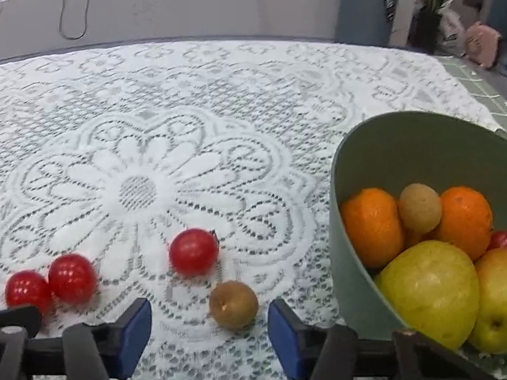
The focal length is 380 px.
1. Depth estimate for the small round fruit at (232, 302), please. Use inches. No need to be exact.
8 inches, roughly.
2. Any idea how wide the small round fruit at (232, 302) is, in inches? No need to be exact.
I'd estimate 1 inch.
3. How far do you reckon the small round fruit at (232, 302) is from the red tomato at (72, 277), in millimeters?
They're about 92 millimeters apart.
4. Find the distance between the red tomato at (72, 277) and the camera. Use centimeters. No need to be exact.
The red tomato at (72, 277) sits about 21 centimeters away.
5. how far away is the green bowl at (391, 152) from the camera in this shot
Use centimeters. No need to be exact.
Somewhere near 22 centimeters.
